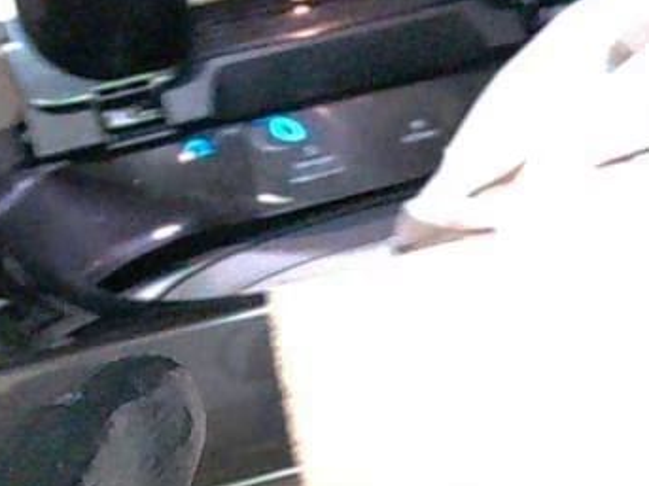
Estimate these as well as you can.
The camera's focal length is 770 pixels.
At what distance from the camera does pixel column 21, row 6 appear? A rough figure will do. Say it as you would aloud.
five hundred sixty-four millimetres
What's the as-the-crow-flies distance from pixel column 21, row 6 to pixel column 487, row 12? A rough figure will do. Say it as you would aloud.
three hundred thirty-eight millimetres
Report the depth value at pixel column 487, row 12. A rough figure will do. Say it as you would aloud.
six hundred ten millimetres
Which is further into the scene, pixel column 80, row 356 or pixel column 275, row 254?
pixel column 275, row 254
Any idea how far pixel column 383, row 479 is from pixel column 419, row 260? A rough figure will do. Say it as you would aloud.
sixty-eight millimetres
